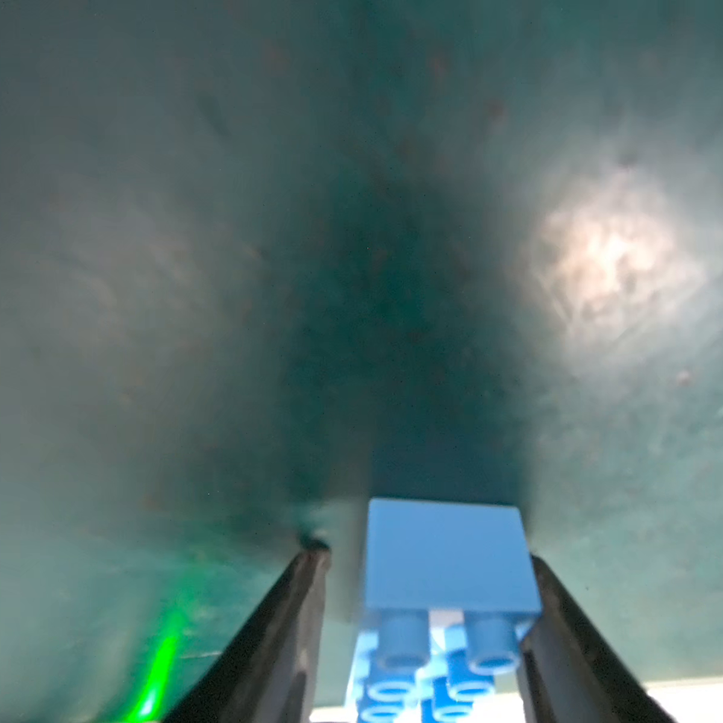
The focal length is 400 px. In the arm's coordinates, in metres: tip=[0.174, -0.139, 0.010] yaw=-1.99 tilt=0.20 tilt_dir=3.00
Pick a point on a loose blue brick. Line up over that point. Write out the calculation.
Loose blue brick: at (447, 555)
Going straight down, the gripper lands at: (420, 563)
Offset right in the picture ≈ 0.005 m
Offset up in the picture ≈ 0.024 m
Picture right, in the arm's axes = (cos(yaw), sin(yaw)) = (cos(-1.99), sin(-1.99)) = (-0.407, -0.913)
Picture up, in the arm's axes = (-sin(yaw), cos(yaw)) = (0.913, -0.407)
Move = offset right * picture right + offset up * picture up = 0.005 * (-0.407, -0.913) + 0.024 * (0.913, -0.407) = (0.020, -0.014) m
Target = tip + move = (0.174, -0.139) + (0.020, -0.014) = (0.194, -0.153) m
Length of the move = sqrt(0.020^2 + (-0.014)^2) = 0.024 m
Lined up to begin with (within 0.02 m)? 0.024 >= 0.02, so no
